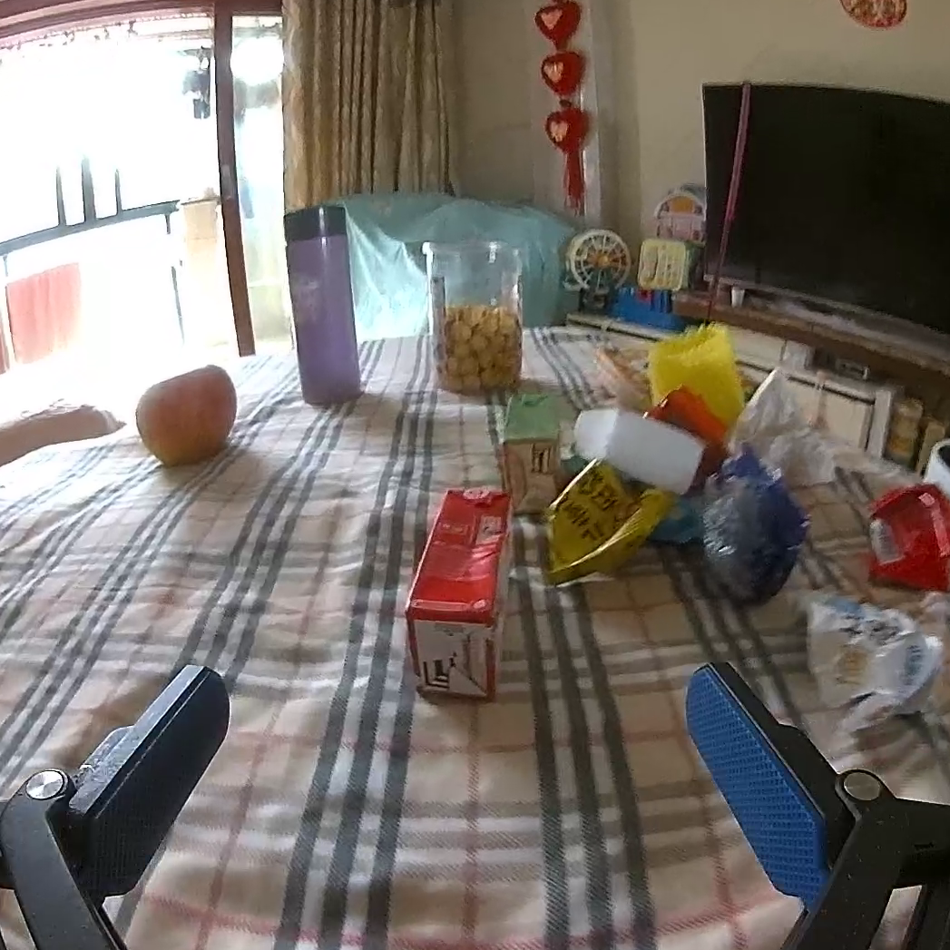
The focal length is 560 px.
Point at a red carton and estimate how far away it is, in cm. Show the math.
Position in the image: (456, 601)
Opposite edges: (411, 588), (505, 597)
Apparent size = √((505 − 411)² + (597 − 588)²) = 94 px
Physical size ≈ 3.4 cm
Depth = focal length × physical size ÷ apparent size = 560 × 3.4 ÷ 94 = 20.3 cm
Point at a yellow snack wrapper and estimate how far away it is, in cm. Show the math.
Position in the image: (597, 523)
Opposite edges: (550, 581), (627, 487)
Apparent size = √((627 − 550)² + (581 − 487)²) = 122 px
Physical size ≈ 5.8 cm
Depth = focal length × physical size ÷ apparent size = 560 × 5.8 ÷ 122 = 26.6 cm
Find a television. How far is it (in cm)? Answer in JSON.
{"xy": [875, 203], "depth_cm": 106.4}
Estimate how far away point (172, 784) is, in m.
0.079
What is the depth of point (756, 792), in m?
0.074
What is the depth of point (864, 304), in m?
1.229
